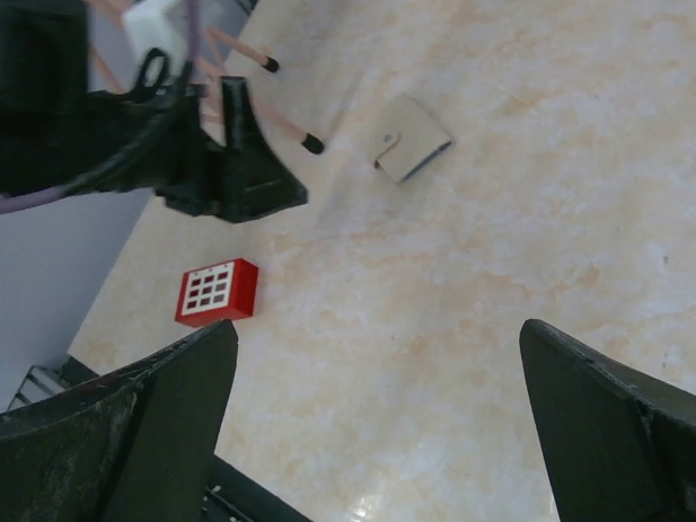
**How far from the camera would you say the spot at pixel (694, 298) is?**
33.7 centimeters

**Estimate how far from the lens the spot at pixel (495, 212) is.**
45.7 centimeters

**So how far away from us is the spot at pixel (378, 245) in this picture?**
51.9 centimeters

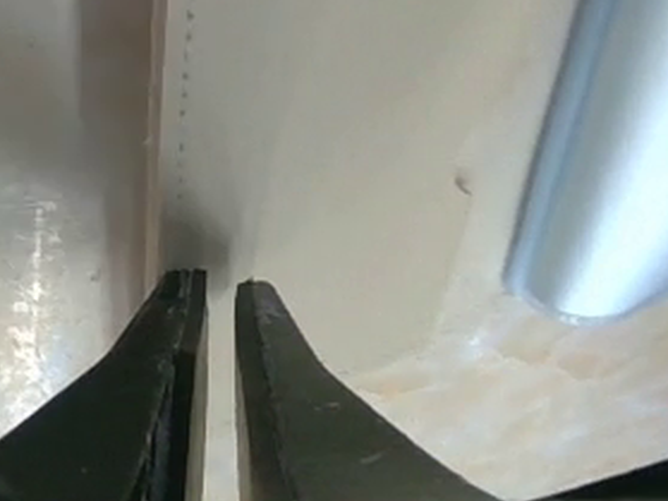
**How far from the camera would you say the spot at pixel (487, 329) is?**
22.6 centimeters

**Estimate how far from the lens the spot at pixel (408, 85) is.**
15.5 centimeters

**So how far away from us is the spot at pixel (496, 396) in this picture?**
24.9 centimeters

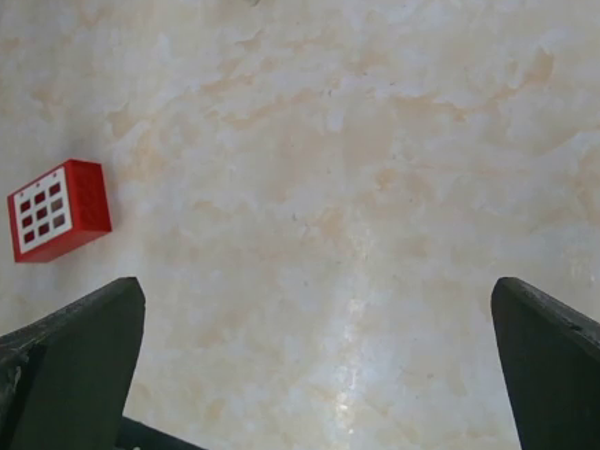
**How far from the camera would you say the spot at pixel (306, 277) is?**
40.4 centimeters

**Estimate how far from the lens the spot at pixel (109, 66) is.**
53.5 centimeters

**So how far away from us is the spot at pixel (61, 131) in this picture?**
56.8 centimeters

